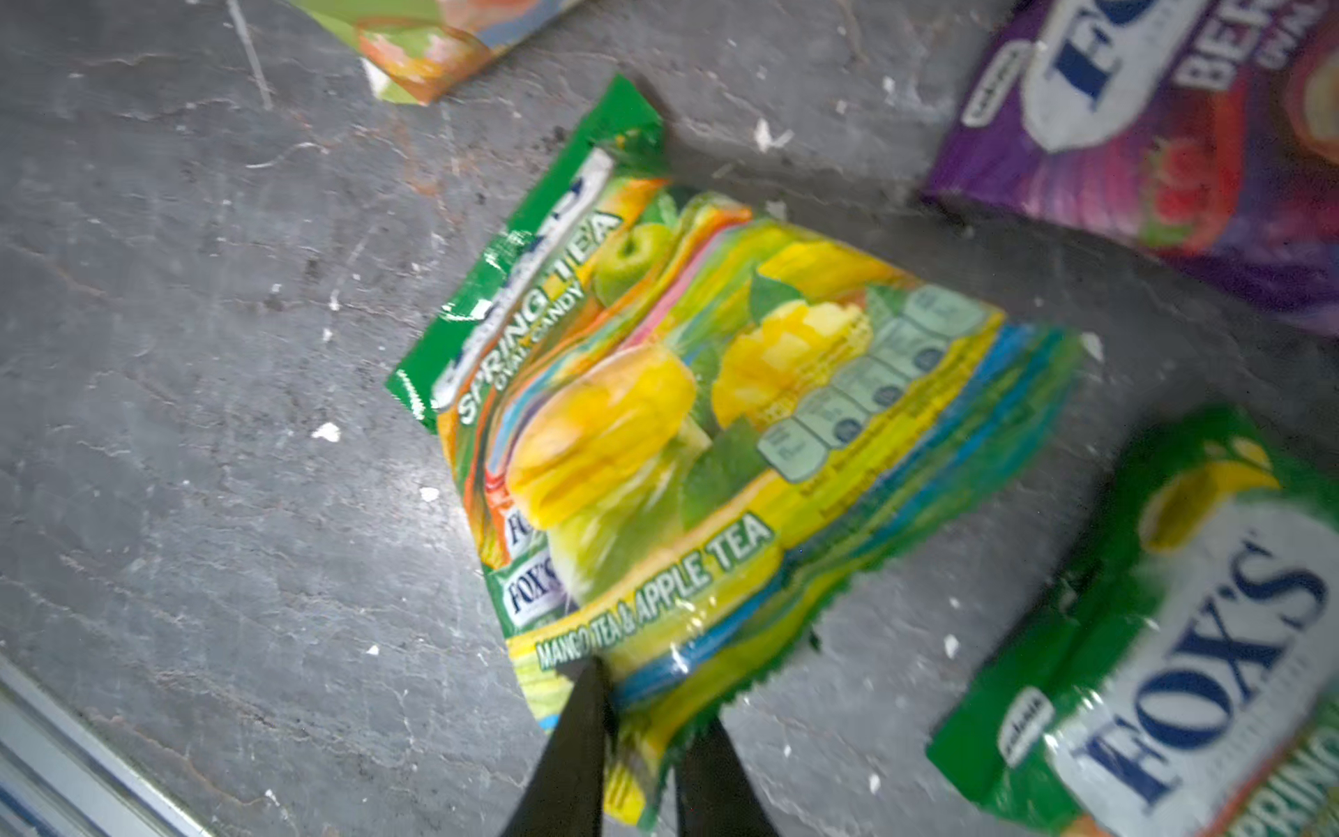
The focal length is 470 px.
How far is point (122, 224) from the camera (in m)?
0.210
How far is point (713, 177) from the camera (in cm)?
16.7
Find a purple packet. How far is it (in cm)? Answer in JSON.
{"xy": [1146, 126], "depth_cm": 12.8}
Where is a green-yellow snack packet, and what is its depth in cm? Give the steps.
Position in the image: (713, 405)
Edge pixels: (517, 674), (839, 243)
Span in pixels = sqrt((839 - 517)^2 + (674 - 243)^2) = 538 px
True span: about 10.9 cm
Depth = focal length * true span / span in pixels = 470 * 10.9 / 538 = 9.5 cm
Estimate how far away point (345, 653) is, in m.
0.207
